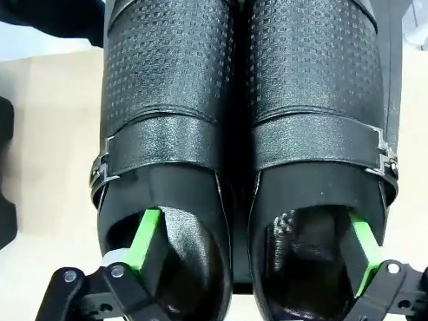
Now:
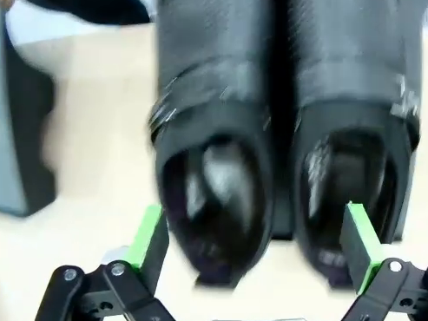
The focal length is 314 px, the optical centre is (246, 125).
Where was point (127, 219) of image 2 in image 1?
[91, 257]
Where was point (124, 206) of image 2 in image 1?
[87, 244]
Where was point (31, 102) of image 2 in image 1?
out of view
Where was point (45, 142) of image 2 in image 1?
[4, 174]
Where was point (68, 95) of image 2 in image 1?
[25, 124]
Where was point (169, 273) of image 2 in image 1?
hidden
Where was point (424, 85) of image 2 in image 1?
[404, 111]
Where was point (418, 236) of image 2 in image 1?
hidden
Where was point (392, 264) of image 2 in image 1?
on the gripper
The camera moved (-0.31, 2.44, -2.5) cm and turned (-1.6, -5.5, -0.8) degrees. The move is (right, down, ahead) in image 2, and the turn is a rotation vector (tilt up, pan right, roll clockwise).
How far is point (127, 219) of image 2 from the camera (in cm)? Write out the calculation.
Same point in image 1: (91, 257)
Lens distortion: too large to triangulate
Depth: about 32.8 cm
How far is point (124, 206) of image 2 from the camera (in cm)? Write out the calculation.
Same point in image 1: (87, 244)
Lens distortion: too large to triangulate
Depth: about 33.0 cm
